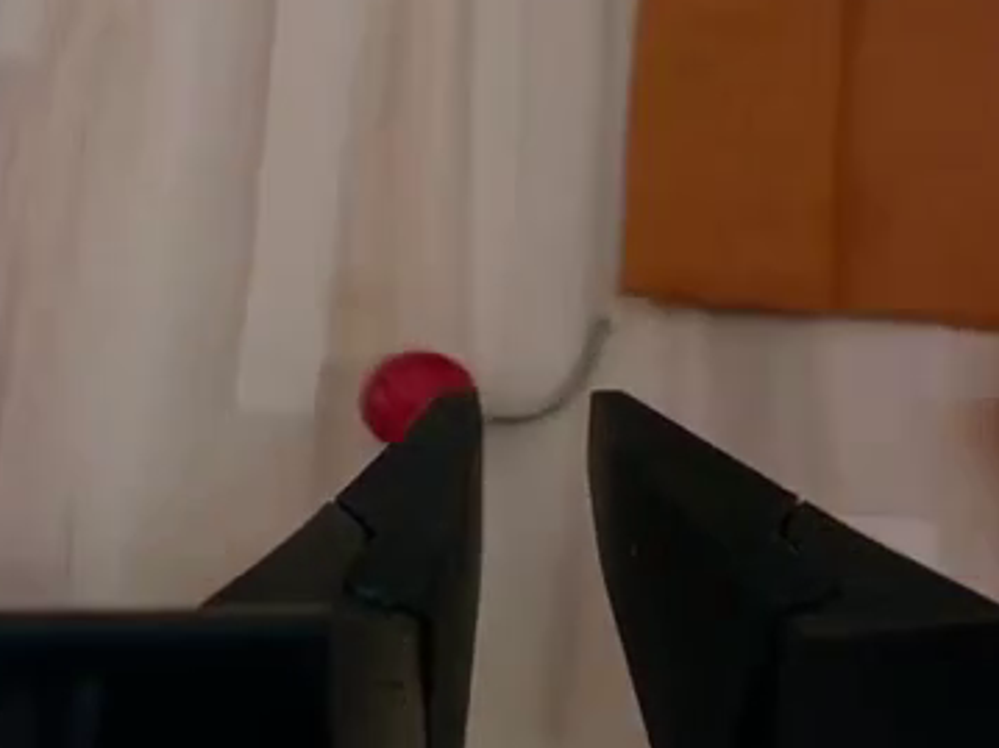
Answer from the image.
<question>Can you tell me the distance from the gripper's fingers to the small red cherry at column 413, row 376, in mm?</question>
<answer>94 millimeters</answer>
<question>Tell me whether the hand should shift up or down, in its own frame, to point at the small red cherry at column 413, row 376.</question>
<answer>down</answer>
